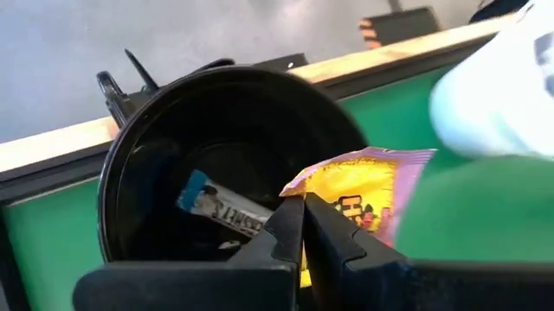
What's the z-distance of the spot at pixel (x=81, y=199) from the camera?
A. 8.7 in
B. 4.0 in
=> A
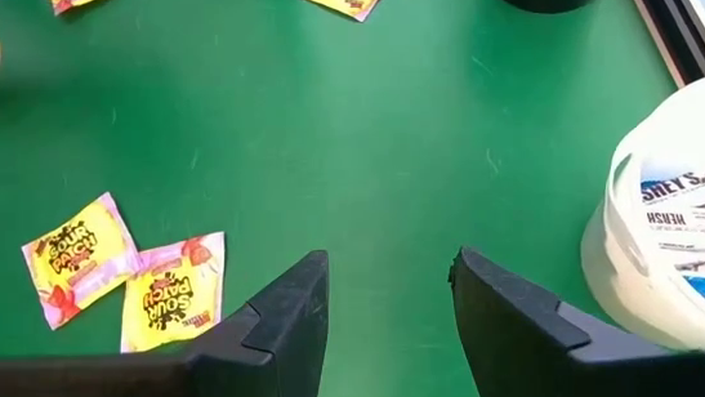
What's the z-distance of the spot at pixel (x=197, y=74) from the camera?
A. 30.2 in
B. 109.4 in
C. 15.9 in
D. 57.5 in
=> C
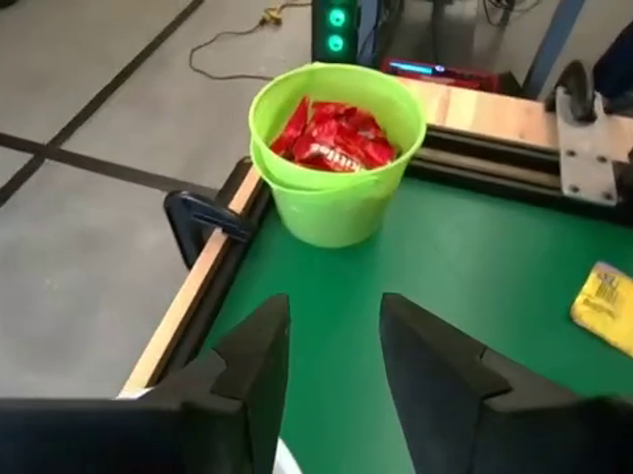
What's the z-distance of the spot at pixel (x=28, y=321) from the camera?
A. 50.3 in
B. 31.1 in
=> A
